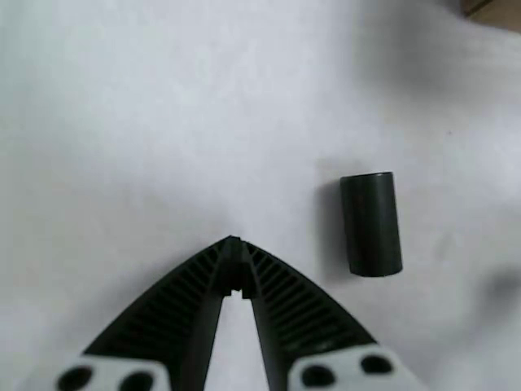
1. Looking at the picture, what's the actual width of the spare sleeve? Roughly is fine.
Roughly 18 mm.
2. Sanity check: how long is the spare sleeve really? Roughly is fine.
Roughly 35 mm.
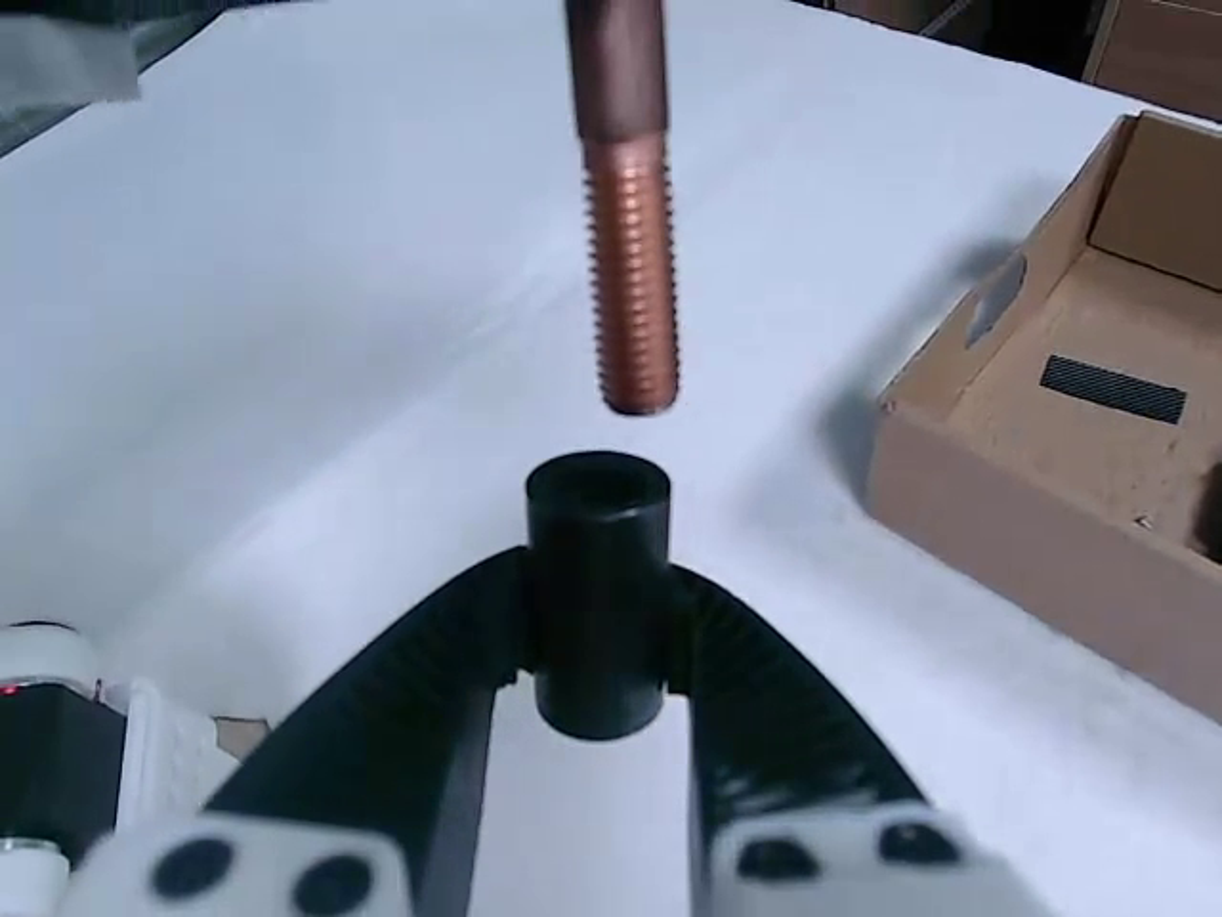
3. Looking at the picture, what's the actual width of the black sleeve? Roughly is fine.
Roughly 23 mm.
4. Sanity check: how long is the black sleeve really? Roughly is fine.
Roughly 47 mm.
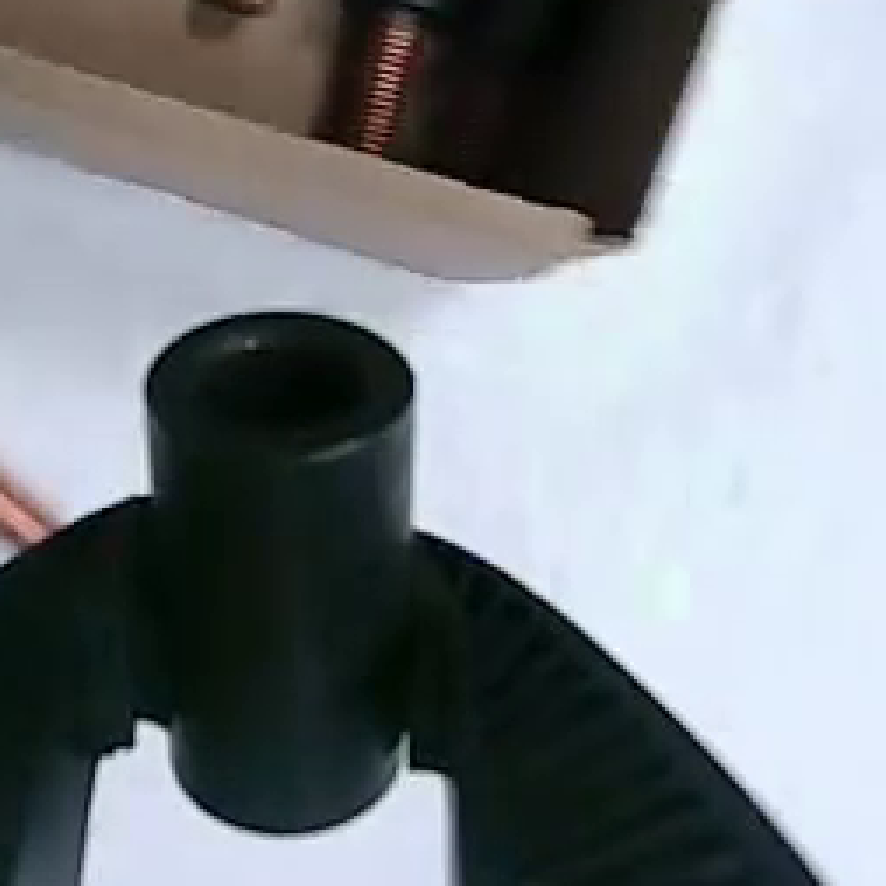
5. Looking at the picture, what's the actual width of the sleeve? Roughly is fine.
Roughly 23 mm.
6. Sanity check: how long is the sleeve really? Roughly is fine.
Roughly 44 mm.
